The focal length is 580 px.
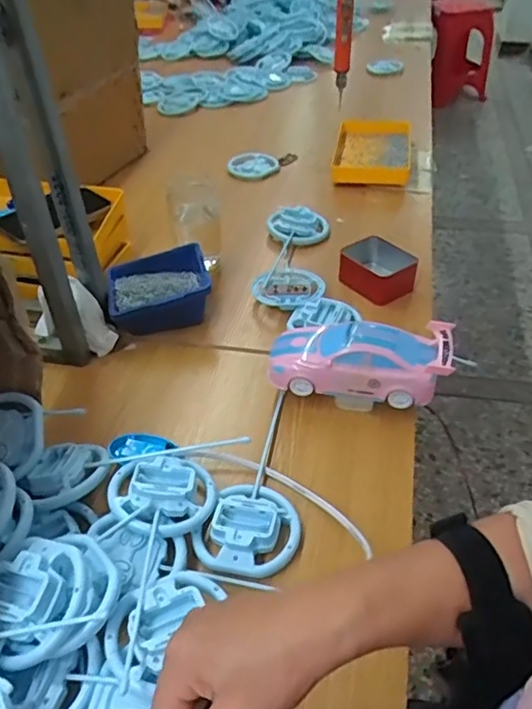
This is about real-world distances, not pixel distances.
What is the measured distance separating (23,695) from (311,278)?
22.47 inches

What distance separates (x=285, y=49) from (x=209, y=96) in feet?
0.713

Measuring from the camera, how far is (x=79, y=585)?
449 millimetres

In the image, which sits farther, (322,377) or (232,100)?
(232,100)

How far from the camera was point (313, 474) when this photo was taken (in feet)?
2.080

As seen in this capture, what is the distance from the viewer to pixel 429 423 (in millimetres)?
1468

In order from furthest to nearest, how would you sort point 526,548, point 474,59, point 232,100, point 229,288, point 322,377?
point 474,59, point 232,100, point 229,288, point 322,377, point 526,548

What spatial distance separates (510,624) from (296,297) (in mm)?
525

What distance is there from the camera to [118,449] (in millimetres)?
626

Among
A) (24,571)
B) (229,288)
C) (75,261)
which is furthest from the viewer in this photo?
(229,288)

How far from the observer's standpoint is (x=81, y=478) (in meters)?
0.568

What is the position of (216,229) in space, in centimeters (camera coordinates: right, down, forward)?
(-7.3, -18.3, 86.6)

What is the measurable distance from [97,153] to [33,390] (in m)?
0.632

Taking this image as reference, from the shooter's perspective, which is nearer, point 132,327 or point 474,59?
point 132,327

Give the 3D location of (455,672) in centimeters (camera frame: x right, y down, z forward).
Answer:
(10.7, 17.9, 32.1)

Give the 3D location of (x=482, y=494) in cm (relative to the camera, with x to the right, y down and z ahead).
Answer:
(51.5, 33.5, 137.8)

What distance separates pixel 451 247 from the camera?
1.792 m

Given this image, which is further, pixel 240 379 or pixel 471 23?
pixel 471 23

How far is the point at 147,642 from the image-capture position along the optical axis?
43.9cm

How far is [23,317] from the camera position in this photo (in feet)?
2.536

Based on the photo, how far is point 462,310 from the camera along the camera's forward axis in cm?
171.9

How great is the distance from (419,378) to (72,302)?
41.2cm

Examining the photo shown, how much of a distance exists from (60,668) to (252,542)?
0.186 metres
